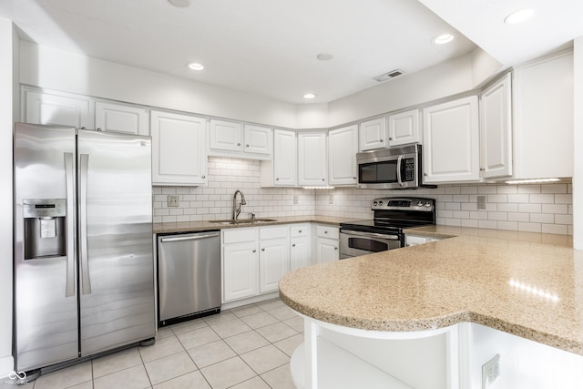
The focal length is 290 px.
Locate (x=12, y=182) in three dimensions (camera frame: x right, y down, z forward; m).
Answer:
(-1.91, -0.08, 1.99)

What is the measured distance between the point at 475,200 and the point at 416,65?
4.65 feet

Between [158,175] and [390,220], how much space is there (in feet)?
8.37

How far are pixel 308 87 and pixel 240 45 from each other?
1145mm

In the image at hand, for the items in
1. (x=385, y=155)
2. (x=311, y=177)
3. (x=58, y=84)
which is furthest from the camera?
(x=311, y=177)

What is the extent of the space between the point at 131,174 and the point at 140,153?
0.60ft

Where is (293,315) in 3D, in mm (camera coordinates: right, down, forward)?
(23, 1237, 2973)

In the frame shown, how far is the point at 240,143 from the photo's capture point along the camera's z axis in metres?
3.46

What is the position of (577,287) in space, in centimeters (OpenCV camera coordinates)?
(102, 33, 104)

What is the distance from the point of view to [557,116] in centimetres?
188

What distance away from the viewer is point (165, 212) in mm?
3182

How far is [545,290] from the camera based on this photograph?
1005mm

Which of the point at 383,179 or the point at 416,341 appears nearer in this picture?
the point at 416,341

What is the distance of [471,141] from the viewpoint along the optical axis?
252 cm

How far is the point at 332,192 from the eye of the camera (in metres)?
4.27

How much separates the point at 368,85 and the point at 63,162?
296cm

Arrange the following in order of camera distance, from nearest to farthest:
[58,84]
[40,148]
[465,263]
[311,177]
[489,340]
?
1. [489,340]
2. [465,263]
3. [40,148]
4. [58,84]
5. [311,177]

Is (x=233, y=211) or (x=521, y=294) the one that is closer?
(x=521, y=294)

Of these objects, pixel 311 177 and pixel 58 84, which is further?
pixel 311 177

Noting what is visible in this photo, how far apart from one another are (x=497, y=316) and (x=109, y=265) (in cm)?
238

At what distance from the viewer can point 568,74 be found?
72.0 inches

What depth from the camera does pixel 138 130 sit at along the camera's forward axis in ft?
9.19

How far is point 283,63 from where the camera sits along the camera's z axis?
274 centimetres
